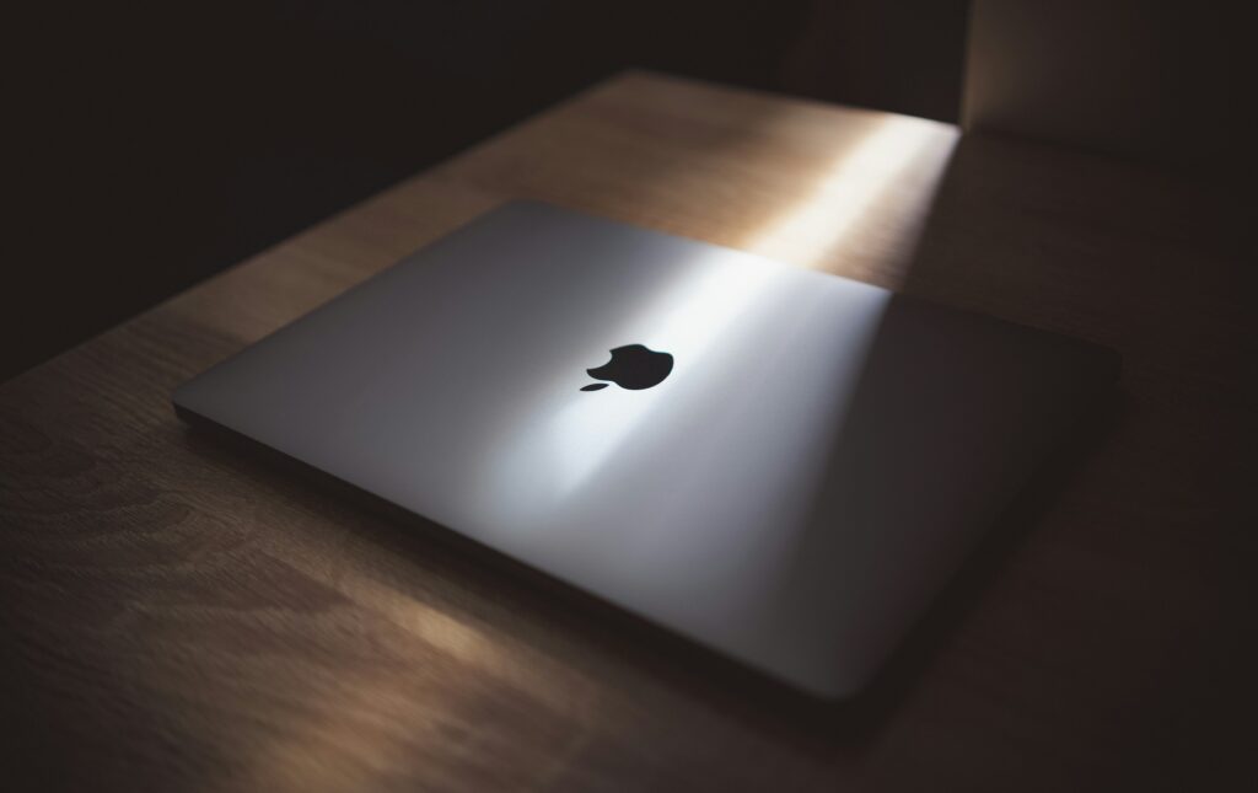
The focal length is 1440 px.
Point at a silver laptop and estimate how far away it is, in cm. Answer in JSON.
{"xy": [672, 429], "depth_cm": 52.5}
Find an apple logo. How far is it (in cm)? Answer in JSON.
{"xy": [632, 369], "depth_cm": 56.1}
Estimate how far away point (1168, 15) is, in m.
0.705
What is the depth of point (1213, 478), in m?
0.528
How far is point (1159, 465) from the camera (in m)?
0.535
